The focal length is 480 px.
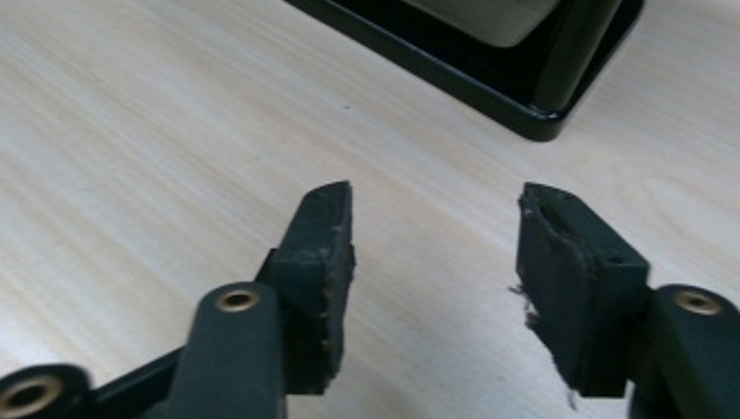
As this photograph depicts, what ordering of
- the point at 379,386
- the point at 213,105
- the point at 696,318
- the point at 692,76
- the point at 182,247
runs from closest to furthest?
the point at 696,318, the point at 379,386, the point at 182,247, the point at 213,105, the point at 692,76

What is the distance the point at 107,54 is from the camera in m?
0.21

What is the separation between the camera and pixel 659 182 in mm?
195

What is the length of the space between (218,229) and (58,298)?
5.0cm

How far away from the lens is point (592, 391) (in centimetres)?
7.5

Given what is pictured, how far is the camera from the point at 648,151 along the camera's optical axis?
20.5cm

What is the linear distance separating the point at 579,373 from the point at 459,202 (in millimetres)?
111

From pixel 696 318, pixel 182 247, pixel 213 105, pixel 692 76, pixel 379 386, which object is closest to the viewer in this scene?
pixel 696 318

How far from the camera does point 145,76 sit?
207mm

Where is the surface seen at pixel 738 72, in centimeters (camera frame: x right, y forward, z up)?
(19.8, 24.5, 7.4)

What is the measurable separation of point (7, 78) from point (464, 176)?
19.0cm

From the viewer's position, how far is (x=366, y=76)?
218 mm

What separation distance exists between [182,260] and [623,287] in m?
0.13

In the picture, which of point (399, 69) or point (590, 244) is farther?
point (399, 69)

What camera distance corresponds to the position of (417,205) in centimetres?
18.0

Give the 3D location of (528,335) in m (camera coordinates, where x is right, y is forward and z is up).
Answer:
(0.051, 0.154, -0.041)

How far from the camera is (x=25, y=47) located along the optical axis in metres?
0.21

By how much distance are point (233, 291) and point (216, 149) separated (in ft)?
0.42

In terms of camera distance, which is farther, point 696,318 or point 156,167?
point 156,167

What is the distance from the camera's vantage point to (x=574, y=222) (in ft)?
0.27

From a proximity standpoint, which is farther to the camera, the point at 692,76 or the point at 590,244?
the point at 692,76

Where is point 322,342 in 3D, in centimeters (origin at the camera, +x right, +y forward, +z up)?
(-0.7, 7.5, -2.0)

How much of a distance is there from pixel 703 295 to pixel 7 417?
0.09 m
